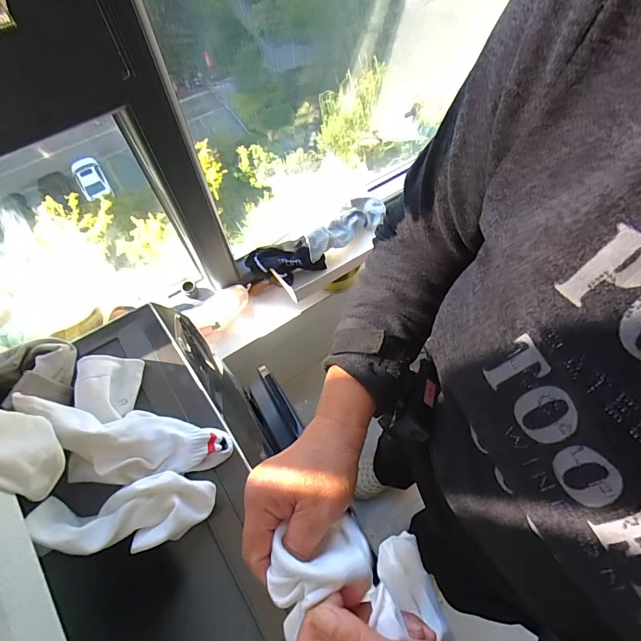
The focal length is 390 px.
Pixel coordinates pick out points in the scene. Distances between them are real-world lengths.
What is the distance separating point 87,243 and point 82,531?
543 millimetres

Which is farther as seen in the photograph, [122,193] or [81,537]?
[122,193]

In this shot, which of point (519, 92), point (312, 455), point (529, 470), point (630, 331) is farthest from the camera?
point (312, 455)

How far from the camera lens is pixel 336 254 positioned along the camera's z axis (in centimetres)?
87.0

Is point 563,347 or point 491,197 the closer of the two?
point 563,347

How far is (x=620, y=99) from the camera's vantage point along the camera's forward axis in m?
0.159

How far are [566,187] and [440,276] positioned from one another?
0.164 metres

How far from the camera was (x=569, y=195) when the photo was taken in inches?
6.91

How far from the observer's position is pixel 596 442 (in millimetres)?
175

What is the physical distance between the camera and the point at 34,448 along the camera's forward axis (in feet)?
1.045

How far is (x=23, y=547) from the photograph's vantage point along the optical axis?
0.289 meters

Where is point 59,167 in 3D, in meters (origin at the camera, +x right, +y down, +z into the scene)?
(-0.378, -0.221, 0.561)

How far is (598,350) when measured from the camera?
0.171 meters

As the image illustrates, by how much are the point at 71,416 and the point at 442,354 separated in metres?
0.353

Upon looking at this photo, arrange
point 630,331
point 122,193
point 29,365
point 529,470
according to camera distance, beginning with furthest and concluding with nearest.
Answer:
point 122,193 → point 29,365 → point 529,470 → point 630,331

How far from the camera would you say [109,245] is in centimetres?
73.2

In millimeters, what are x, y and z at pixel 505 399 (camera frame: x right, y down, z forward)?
(105, 45, 220)

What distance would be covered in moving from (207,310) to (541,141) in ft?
2.469

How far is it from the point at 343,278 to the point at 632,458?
0.721m

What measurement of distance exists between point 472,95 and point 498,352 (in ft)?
0.496

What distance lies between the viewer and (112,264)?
765 mm

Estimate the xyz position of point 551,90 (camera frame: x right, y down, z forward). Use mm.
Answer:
(104, -103, 174)

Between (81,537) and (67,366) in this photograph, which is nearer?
(81,537)
